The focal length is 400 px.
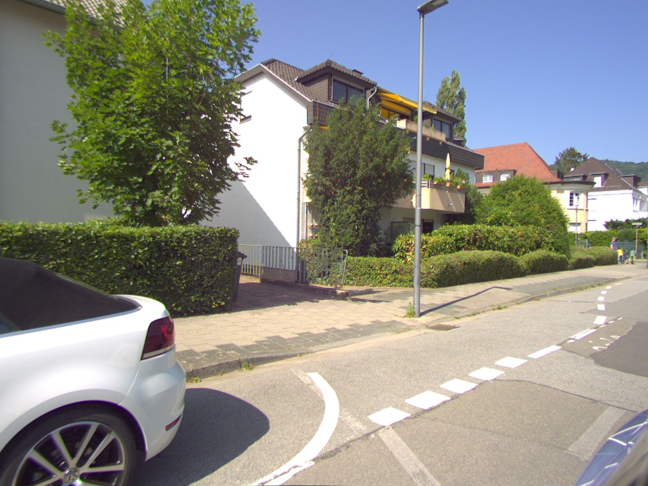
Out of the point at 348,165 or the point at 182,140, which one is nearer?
the point at 182,140

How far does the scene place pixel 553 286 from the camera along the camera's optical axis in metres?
13.0

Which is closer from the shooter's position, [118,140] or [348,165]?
[118,140]

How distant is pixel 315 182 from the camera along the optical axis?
14.4 m

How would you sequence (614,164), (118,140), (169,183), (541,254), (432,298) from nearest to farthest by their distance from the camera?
(118,140) → (169,183) → (432,298) → (541,254) → (614,164)

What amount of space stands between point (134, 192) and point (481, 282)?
10.8 meters

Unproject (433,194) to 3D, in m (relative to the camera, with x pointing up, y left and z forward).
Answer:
(2.09, -4.89, 18.43)

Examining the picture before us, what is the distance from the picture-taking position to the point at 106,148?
7.12 metres

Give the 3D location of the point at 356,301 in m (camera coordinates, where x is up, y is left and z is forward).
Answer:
(-1.27, -0.72, 9.10)

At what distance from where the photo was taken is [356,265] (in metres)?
13.7

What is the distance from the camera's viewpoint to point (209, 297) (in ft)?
23.2

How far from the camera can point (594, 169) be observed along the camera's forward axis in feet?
206

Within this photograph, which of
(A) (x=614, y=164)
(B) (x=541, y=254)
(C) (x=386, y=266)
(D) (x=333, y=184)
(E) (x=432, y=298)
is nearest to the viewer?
(E) (x=432, y=298)

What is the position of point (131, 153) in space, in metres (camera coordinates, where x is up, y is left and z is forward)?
(1.65, 3.70, 7.47)

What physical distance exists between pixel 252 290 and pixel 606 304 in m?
8.19

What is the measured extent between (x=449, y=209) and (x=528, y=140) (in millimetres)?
33309

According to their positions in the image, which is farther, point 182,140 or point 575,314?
point 575,314

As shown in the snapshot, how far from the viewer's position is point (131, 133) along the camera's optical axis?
6.52 m

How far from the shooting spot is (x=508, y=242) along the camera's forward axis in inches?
673

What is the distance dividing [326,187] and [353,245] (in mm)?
2152

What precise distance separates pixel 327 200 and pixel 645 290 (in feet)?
32.8

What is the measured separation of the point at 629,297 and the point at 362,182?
309 inches

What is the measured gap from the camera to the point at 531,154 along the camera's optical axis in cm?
4673
